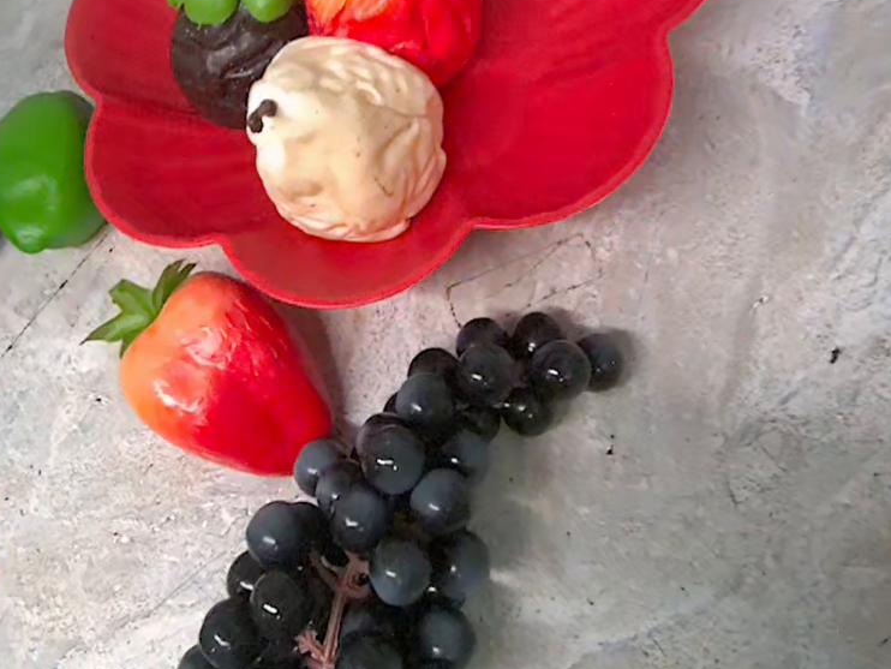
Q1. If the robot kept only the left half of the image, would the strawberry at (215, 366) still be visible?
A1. yes

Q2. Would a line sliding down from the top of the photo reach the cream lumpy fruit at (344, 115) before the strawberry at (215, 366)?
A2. yes

